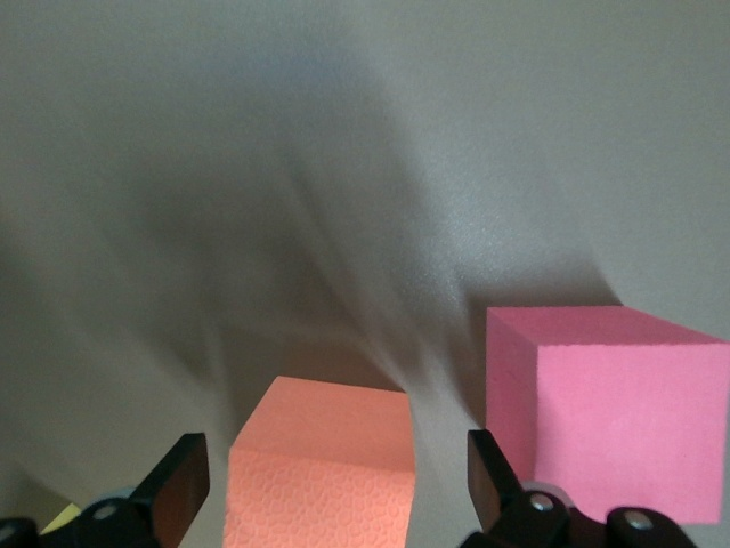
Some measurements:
[request] Determine how far the end effector tips are from the orange block. No need to be exact.
[reply] The straight-line distance between the gripper tips and the orange block is 3 centimeters.
